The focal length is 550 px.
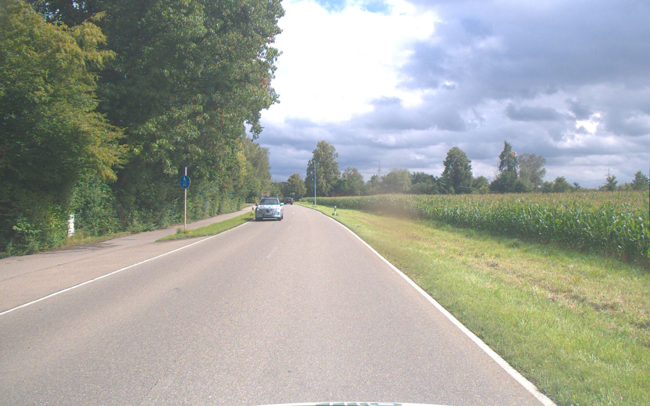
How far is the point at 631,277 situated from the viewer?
11852 millimetres

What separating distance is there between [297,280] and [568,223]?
41.6ft

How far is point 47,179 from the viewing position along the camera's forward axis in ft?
60.5

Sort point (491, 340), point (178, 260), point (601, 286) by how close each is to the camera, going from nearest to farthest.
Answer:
point (491, 340)
point (601, 286)
point (178, 260)

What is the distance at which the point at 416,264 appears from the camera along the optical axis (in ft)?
43.1

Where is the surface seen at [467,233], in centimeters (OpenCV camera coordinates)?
(682, 162, 2711)

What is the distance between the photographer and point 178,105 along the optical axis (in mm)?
29822

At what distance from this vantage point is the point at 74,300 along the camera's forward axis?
8.65m

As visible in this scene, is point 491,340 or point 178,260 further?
point 178,260

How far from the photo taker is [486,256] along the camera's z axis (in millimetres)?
16519

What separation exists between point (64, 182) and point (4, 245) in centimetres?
286

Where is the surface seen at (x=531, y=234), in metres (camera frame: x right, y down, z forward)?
(8.31, 1.38, 22.63)

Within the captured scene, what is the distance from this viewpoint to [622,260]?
13.7 m

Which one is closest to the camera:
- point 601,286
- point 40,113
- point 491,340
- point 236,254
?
point 491,340

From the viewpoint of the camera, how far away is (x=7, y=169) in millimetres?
18975

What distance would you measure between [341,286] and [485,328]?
3.59m

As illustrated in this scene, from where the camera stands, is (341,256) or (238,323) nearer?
(238,323)

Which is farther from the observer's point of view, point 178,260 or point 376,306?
point 178,260

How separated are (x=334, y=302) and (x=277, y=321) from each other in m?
1.62

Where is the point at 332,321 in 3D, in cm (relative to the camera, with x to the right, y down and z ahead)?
(3, 147, 693)

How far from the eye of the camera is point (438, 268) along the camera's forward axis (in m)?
12.2

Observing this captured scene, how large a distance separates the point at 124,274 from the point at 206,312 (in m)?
4.96

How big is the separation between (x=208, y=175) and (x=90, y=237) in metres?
23.8
